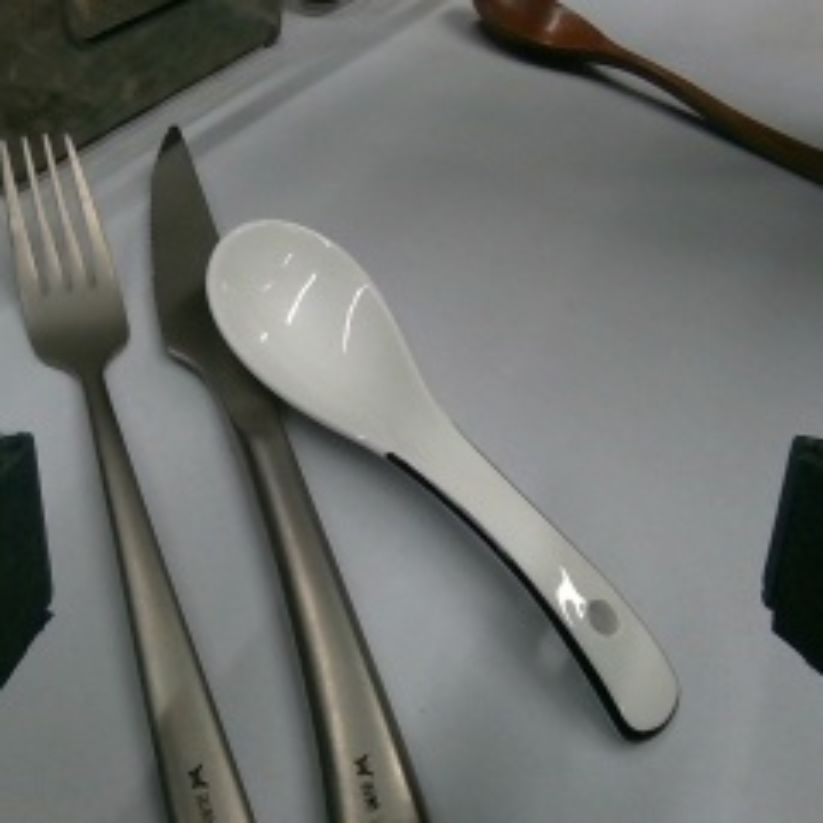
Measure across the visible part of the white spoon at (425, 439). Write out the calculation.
Physical size ≈ 13.3 cm
Edge pixels: (224, 238), (678, 691)
Apparent size = √((678 - 224)² + (691 - 238)²) = 641 px
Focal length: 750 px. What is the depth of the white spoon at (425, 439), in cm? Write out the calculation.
Distance = focal length × physical size / apparent size = 750 × 13.3 / 641 = 15.6 cm
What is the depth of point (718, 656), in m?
0.145
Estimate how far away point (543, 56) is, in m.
0.315
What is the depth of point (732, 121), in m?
0.281
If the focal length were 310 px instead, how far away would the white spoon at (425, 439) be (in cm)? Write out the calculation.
Distance = focal length × physical size / apparent size = 310 × 13.3 / 641 = 6.4 cm
